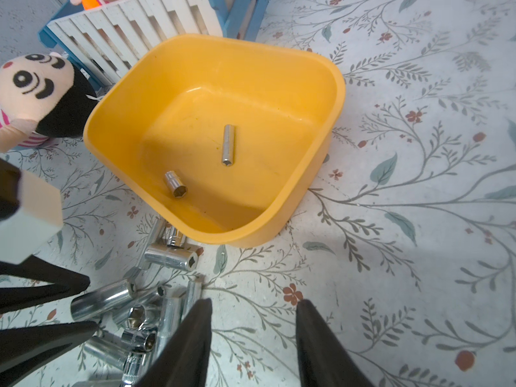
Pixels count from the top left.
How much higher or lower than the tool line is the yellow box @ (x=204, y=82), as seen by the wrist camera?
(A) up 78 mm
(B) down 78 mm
(A)
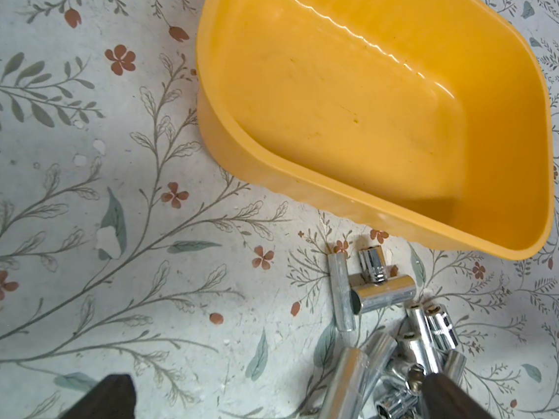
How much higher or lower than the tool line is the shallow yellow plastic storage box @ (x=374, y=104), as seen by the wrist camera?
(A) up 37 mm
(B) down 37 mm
(A)
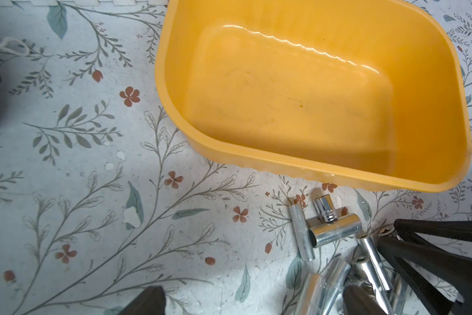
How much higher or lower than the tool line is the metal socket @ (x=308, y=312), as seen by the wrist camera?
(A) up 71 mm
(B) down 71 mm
(B)
